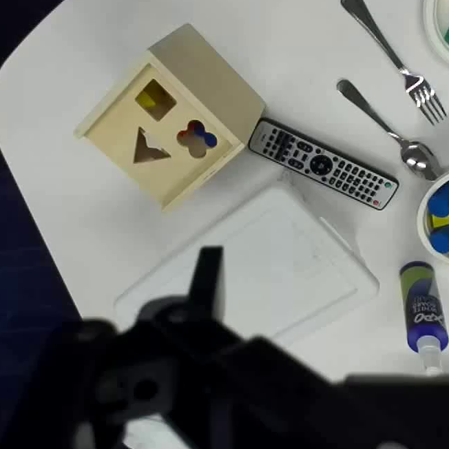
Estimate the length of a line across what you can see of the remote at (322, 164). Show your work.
True size ≈ 5.1 cm
Endpoints: (315, 180), (331, 147)
Size in pixels = √((331 − 315)² + (180 − 147)²) = 37 px
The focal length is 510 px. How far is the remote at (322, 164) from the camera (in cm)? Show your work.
Distance = focal length × true size / size in pixels = 510 × 5.1 / 37 = 70.3 cm
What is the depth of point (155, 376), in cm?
11.5
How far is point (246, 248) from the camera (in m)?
0.627
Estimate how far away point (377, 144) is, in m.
0.664
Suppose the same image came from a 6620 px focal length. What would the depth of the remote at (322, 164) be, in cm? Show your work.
Distance = focal length × true size / size in pixels = 6620 × 5.1 / 37 = 912.5 cm
